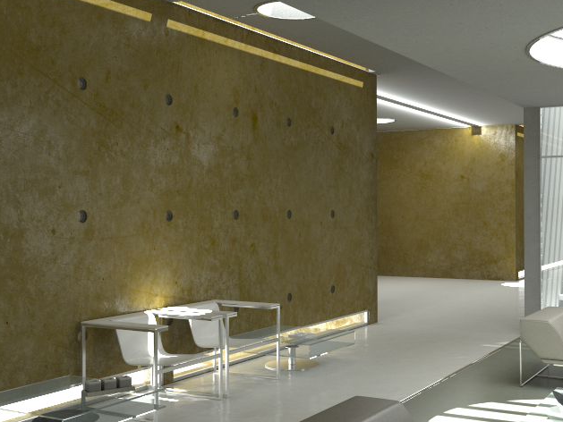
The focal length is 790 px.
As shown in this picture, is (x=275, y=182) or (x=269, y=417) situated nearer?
(x=269, y=417)

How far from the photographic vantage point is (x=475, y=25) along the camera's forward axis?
5140 millimetres

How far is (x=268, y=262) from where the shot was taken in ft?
27.1

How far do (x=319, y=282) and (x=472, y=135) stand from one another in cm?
887

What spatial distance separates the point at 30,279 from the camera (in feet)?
18.5

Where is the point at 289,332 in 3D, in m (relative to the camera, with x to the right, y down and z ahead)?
(0.08, 1.19, 7.78)

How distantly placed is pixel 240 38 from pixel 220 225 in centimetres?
186

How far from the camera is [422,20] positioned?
5.01 meters

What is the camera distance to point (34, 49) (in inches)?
223

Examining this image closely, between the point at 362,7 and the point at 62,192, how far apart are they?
261cm

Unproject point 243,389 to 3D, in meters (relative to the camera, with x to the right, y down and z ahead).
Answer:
(-0.31, 1.49, 6.65)

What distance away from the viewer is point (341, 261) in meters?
9.65

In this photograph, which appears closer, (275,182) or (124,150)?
(124,150)

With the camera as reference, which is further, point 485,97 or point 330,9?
point 485,97

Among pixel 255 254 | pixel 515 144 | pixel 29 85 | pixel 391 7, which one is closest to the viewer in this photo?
pixel 391 7

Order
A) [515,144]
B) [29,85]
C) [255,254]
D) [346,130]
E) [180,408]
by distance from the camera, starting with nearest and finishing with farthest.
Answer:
1. [29,85]
2. [180,408]
3. [255,254]
4. [346,130]
5. [515,144]

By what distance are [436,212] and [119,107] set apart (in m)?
11.9

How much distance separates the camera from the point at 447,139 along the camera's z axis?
56.3 feet

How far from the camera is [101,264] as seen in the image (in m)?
6.22

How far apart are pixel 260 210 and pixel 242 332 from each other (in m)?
1.24

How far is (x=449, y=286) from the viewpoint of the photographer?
15.4 meters

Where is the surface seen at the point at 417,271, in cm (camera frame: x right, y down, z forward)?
(303, 135, 1756)

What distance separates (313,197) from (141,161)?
114 inches
